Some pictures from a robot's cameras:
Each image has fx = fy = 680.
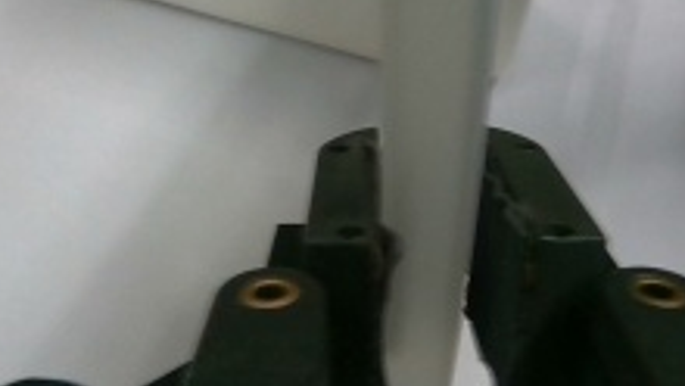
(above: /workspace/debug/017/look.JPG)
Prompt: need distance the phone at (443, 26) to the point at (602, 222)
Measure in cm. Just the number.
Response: 21.1

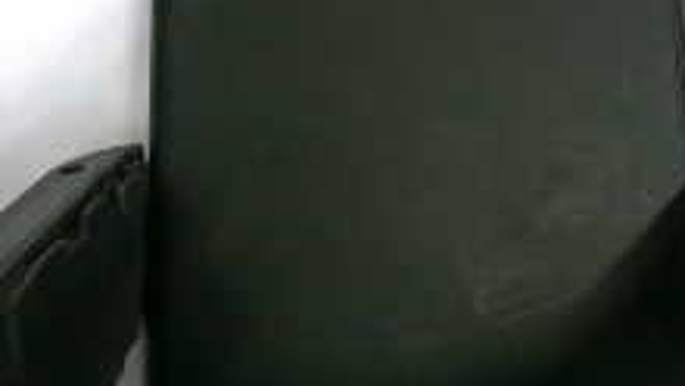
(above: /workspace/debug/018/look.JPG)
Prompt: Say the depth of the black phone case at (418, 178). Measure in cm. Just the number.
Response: 8.7

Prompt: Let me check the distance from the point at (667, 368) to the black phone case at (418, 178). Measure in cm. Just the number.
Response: 4.0

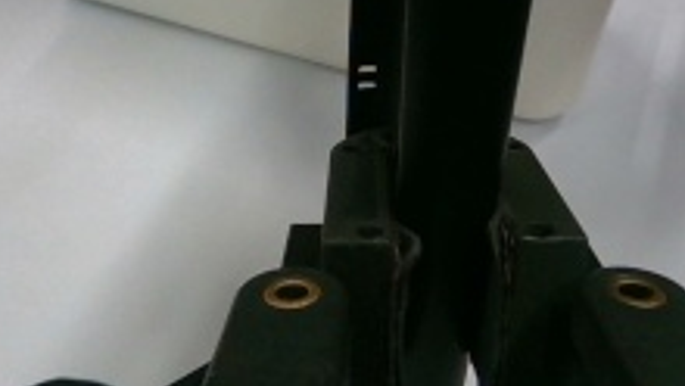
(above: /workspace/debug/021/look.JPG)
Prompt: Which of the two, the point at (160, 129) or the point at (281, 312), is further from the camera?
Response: point at (160, 129)

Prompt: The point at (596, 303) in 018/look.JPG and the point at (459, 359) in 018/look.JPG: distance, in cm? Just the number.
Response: 1.9

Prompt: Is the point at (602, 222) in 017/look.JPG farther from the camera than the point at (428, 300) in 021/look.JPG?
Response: yep

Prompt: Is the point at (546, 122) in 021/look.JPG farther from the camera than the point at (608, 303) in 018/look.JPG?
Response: yep

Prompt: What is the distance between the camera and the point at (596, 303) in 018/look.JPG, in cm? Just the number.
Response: 8.4

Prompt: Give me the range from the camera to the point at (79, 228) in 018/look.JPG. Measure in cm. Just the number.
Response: 7.9

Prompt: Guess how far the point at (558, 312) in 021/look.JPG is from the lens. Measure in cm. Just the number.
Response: 7.7

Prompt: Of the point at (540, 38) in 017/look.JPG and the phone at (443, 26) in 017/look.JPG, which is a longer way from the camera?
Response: point at (540, 38) in 017/look.JPG

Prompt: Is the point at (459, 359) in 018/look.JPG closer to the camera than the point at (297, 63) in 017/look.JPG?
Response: yep

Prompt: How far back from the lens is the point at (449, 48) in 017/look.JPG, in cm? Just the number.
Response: 6.8

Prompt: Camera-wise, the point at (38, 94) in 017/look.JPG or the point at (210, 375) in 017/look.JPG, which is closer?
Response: point at (210, 375) in 017/look.JPG

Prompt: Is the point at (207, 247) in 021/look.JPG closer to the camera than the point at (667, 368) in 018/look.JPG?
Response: nope

